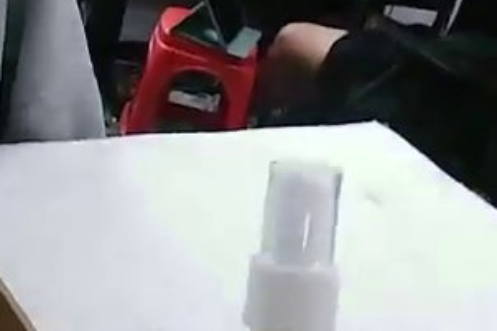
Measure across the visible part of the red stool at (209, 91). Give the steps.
Actual span ≈ 26.0 cm
Opposite edges: (145, 67), (249, 107)
Span in the image = sqrt((249 - 145)^2 + (107 - 67)^2) = 111 px
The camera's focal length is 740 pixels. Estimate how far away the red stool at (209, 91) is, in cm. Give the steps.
Depth = focal length * actual span / span in the image = 740 * 26.0 / 111 = 173.3 cm
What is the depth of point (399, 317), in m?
0.499
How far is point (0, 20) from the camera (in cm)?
50.7
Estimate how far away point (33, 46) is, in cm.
53.3
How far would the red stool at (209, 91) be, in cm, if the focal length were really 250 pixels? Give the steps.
Depth = focal length * actual span / span in the image = 250 * 26.0 / 111 = 58.6 cm
